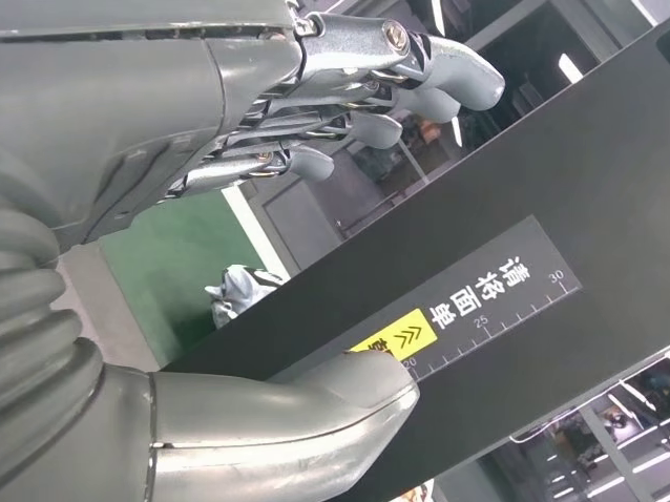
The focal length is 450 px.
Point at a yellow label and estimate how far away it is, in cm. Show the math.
Position in the image: (407, 335)
Opposite edges: (385, 328), (404, 358)
Span in pixels = sqrt((404 - 385)^2 + (358 - 328)^2) = 36 px
Actual span: about 2.2 cm
Depth = focal length * actual span / span in pixels = 450 * 2.2 / 36 = 27.5 cm
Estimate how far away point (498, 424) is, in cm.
26.7
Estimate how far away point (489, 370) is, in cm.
26.9
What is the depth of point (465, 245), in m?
0.275
